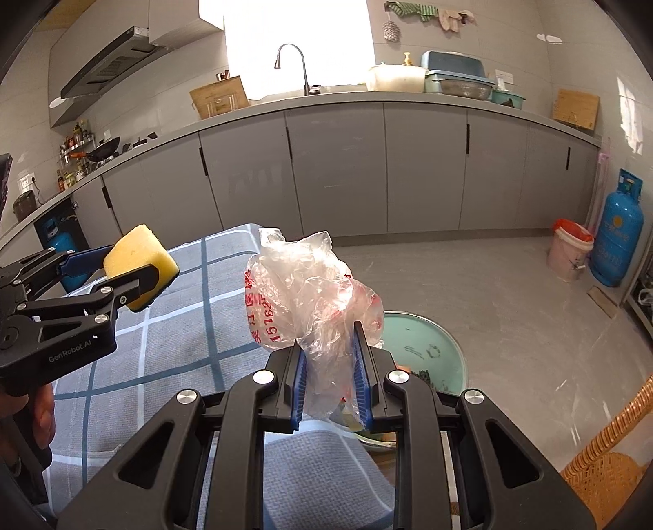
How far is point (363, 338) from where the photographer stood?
3.98 inches

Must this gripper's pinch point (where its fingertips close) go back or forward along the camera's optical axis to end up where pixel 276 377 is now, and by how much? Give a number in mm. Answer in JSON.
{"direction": "back", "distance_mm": 53}

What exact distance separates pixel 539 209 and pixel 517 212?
20.2 centimetres

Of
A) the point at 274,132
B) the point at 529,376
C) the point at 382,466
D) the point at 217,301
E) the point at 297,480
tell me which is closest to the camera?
the point at 297,480

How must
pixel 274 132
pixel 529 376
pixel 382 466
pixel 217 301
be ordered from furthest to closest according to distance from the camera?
pixel 274 132 → pixel 529 376 → pixel 382 466 → pixel 217 301

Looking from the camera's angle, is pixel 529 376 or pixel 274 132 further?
pixel 274 132

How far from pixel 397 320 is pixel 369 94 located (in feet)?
3.048

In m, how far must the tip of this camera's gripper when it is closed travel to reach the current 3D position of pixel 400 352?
0.362

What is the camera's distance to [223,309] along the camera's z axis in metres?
0.306

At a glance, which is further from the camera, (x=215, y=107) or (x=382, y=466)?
(x=215, y=107)

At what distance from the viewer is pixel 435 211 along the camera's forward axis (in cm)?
117.5

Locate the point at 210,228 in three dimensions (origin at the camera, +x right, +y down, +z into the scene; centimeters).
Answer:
(-63.4, -21.4, 125.6)

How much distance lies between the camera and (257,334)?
0.134m

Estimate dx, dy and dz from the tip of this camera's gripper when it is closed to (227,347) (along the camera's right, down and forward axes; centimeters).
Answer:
(-11.1, 5.1, 12.3)

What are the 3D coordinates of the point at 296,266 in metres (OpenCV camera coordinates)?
(-0.016, -0.001, 0.132)

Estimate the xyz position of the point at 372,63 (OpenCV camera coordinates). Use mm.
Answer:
(282, -1280, 1173)

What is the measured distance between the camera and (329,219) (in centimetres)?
122.3

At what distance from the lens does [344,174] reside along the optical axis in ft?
3.564

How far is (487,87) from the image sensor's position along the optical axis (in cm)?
81.3

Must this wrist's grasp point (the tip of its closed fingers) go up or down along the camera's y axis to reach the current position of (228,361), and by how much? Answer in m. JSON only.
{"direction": "down", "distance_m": 0.061}

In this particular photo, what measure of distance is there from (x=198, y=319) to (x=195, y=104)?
5.226ft

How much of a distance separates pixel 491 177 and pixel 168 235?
182.4 centimetres

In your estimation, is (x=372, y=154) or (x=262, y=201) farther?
(x=262, y=201)

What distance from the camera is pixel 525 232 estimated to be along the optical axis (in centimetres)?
120.4

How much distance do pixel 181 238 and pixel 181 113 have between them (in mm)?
950

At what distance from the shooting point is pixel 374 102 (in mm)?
888

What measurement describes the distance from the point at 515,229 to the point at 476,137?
635 millimetres
